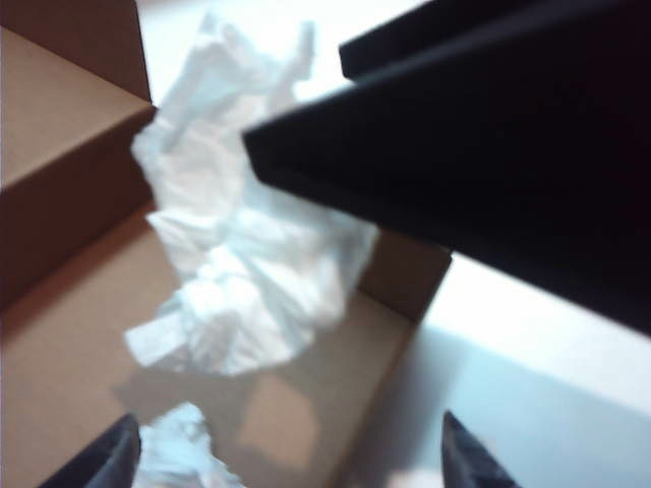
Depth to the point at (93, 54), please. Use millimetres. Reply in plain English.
Estimated at 266 mm.

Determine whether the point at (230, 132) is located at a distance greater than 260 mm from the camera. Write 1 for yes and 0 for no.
0

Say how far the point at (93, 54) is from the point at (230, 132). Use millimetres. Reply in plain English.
Somewhere around 199 mm.

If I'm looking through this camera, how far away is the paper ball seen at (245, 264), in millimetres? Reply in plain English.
I'd say 123 mm.

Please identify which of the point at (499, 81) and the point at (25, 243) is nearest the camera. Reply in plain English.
The point at (499, 81) is nearer the lens.

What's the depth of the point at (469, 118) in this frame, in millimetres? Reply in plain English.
Roughly 66 mm.

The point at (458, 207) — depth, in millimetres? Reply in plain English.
Roughly 72 mm.

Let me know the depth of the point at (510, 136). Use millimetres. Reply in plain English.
Maybe 65 mm.

